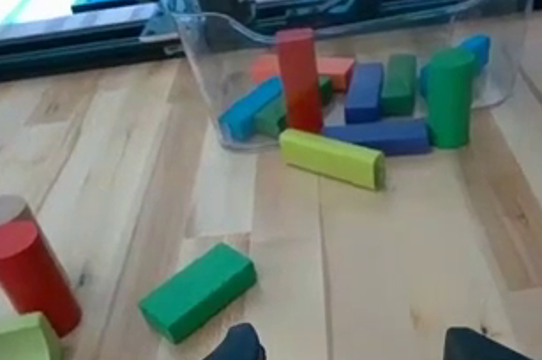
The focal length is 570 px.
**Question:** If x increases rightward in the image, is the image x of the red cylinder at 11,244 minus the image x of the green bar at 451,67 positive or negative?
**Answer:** negative

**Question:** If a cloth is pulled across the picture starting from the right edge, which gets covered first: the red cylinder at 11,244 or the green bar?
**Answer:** the green bar

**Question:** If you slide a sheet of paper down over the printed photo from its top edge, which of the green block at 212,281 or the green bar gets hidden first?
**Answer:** the green bar

